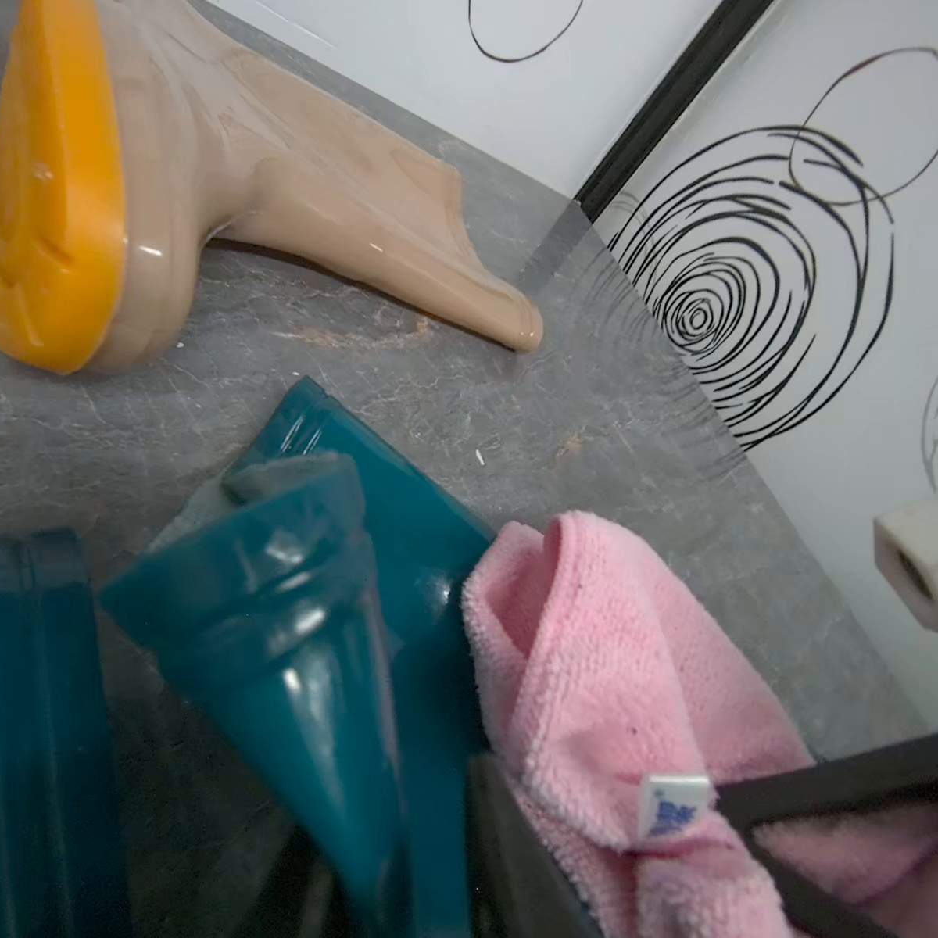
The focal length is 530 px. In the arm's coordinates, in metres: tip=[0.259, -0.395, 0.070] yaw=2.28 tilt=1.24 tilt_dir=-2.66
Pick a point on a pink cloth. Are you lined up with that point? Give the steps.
Pink cloth: pixel (619, 692)
Spot straight below the gripper: (414, 771)
Gap right in the picture ~ 0.066 m
Gap up in the picture ~ 0.026 m
Picture right, in the arm's axes = (cos(yaw), sin(yaw)) = (cos(2.28), sin(2.28)) = (-0.651, 0.759)
Picture up, in the arm's axes = (-sin(yaw), cos(yaw)) = (-0.759, -0.651)
Move = gap right * picture right + gap up * picture up = 0.066 * (-0.651, 0.759) + 0.026 * (-0.759, -0.651) = (-0.063, 0.033) m
Goal = tip + move = (0.259, -0.395) + (-0.063, 0.033) = (0.196, -0.362) m
Distance to move = sqrt((-0.063)**2 + 0.033**2) = 0.071 m
Lined up (within 0.02 m)? 0.071 >= 0.02, so no
